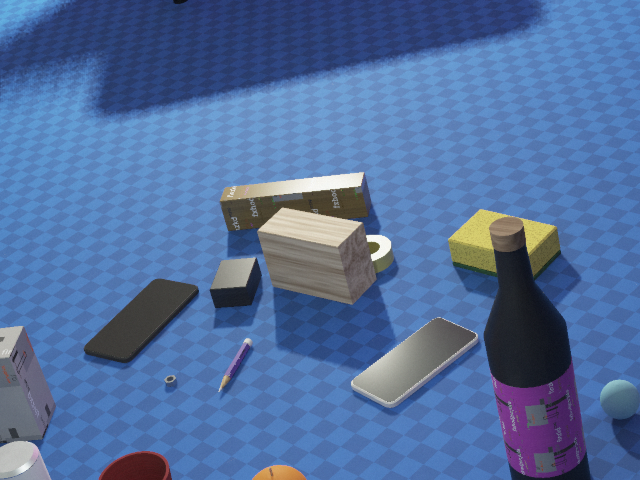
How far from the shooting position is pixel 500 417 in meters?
1.378

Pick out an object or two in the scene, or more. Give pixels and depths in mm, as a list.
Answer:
- phone [141,320]: 1814 mm

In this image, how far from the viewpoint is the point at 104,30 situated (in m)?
2.649

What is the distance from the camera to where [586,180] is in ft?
6.154

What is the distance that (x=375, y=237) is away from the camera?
183.6cm

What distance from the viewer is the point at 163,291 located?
1.859 meters

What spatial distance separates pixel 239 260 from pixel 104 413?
0.906 feet

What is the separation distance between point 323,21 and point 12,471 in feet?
4.102

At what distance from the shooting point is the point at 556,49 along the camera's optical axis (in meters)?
2.199

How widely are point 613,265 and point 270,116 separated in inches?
27.34

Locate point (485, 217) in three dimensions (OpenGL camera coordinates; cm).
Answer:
(20.1, 2.7, -178.1)

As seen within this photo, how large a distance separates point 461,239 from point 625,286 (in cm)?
20.4

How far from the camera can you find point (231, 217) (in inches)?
76.77

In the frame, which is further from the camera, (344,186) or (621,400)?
(344,186)

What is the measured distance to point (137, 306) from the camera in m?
1.843

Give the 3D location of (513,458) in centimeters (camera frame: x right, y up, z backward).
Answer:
(18.4, -20.8, -139.1)

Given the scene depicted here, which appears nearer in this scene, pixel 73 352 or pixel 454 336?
pixel 454 336

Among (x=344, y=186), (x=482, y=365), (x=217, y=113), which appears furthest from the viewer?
(x=217, y=113)
